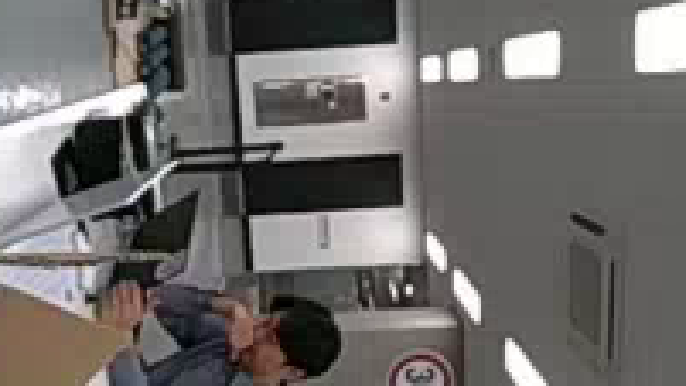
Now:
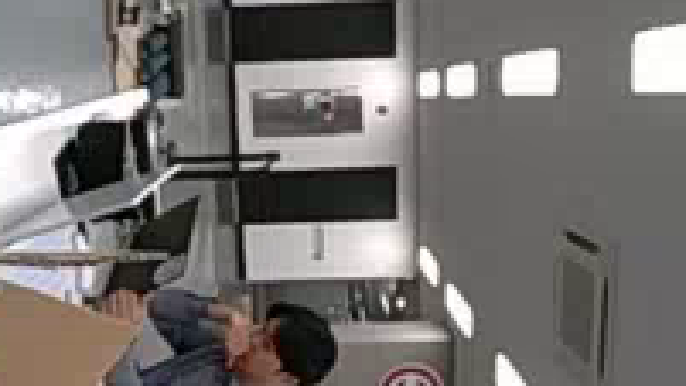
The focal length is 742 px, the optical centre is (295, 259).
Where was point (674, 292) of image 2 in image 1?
[681, 272]
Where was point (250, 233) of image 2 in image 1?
[256, 224]
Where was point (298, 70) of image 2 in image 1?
[299, 58]
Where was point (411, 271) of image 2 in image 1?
[418, 258]
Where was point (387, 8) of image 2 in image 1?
out of view
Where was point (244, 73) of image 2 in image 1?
[245, 63]
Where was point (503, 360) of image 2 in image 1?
[513, 345]
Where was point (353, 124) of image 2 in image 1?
[356, 112]
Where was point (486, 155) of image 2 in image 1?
[490, 139]
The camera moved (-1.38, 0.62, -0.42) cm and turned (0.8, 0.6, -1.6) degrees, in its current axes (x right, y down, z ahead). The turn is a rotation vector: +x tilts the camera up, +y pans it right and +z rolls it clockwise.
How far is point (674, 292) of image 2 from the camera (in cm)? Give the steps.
In image 1: (681, 272)
Lens distortion: small
With the camera's turn undone = (681, 272) rotated by (-0.8, -0.6, 1.6) degrees = (671, 293)
Disparity in x = 671 − 674 = -3 px, too small to triangulate
Depth ≈ 316.5 cm
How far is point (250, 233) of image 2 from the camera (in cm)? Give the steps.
In image 1: (256, 224)
Lens distortion: small
With the camera's turn undone = (256, 224) rotated by (-0.8, -0.6, 1.6) degrees = (249, 233)
Disparity in x = 249 − 250 = -1 px, too small to triangulate
Depth ≈ 1057.5 cm
